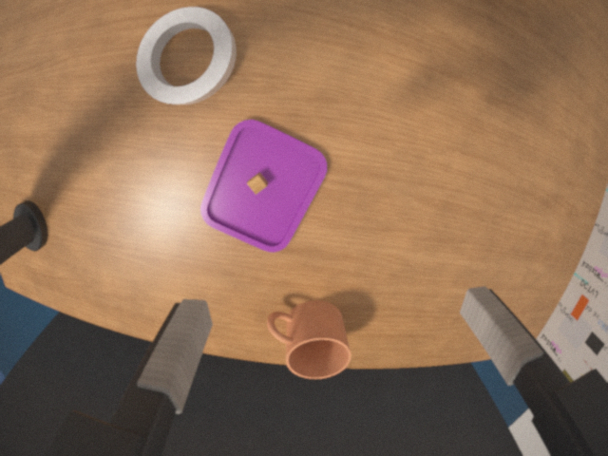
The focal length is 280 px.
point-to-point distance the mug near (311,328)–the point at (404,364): 262 millimeters
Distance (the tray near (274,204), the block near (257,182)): 39 millimeters
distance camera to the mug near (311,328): 336 millimeters
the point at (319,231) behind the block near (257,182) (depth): 48 millimeters
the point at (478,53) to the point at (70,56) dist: 553 millimeters
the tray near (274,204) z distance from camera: 329 millimeters
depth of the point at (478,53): 261 millimeters
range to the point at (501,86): 278 millimeters
